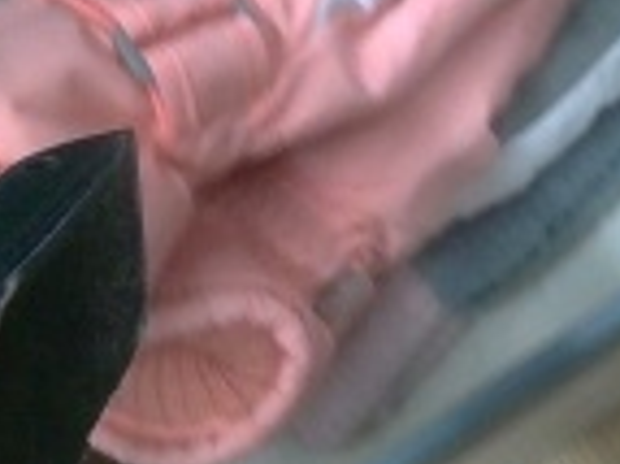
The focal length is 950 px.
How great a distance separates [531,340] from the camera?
0.26m

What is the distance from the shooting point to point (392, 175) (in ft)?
0.69

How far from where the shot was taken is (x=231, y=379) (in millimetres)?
180

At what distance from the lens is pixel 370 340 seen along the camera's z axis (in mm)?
254

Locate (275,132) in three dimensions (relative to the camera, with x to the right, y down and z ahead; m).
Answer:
(-0.006, -0.020, 0.188)

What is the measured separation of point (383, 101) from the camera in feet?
0.65

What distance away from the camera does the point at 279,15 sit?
18.5cm

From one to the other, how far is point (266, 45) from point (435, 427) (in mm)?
78

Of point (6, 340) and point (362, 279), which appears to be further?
point (362, 279)

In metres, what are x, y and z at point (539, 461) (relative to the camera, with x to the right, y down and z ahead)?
(0.058, 0.057, 0.236)

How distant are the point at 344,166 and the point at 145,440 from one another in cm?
7.0

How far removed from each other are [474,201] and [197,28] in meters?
0.09

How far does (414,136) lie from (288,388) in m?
0.07

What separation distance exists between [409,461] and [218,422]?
0.121 feet

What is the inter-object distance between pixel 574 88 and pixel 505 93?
0.03m

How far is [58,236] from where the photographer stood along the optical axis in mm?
69

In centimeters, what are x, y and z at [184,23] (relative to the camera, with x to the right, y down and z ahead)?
(-2.3, -3.8, 17.3)

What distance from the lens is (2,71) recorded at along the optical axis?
144 mm

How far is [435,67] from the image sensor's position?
20.4cm
